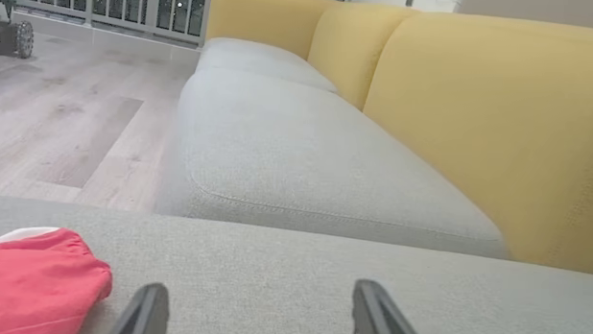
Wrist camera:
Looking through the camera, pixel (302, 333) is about 321 mm away.
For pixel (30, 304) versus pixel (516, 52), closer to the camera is pixel (30, 304).
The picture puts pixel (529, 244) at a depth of 822 mm.
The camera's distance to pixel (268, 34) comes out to 2918 mm.
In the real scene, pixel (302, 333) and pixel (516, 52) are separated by 885 mm, point to point.
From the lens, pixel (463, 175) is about 1050 mm away.
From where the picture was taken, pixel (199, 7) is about 3864 mm away.
